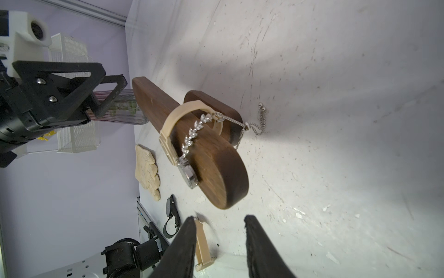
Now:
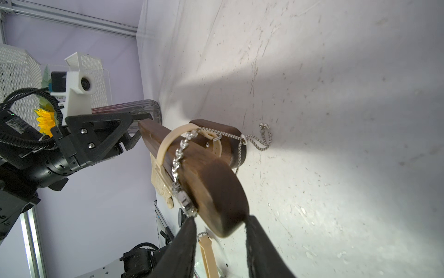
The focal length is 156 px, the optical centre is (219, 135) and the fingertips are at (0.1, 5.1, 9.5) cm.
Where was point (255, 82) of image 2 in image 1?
[254, 64]
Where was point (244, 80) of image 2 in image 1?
[243, 63]
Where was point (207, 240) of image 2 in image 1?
[199, 223]
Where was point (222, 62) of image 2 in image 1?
[222, 48]
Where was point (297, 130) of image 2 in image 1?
[291, 105]
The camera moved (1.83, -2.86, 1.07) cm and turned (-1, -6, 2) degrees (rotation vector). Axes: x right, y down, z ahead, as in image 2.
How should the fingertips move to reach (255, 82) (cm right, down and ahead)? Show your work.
Match in image 1: (254, 64)
Lens distortion: small, but non-square pixels can throw off triangulation
Depth by eye ≈ 16.0 cm
Right of the camera ≈ 3.7 cm
Down from the camera ≈ -5.1 cm
Offset = (right, down, depth) − fingertips = (3.7, -5.1, 16.0) − (0.1, 5.1, 9.5) = (3.6, -10.2, 6.5) cm
Between the fingers? no
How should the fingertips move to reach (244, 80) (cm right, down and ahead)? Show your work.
Match in image 1: (243, 63)
Lens distortion: small, but non-square pixels can throw off triangulation
Depth by eye ≈ 17.3 cm
Right of the camera ≈ 2.8 cm
Down from the camera ≈ -5.8 cm
Offset = (right, down, depth) − fingertips = (2.8, -5.8, 17.3) − (0.1, 5.1, 9.5) = (2.7, -10.9, 7.8) cm
Between the fingers? no
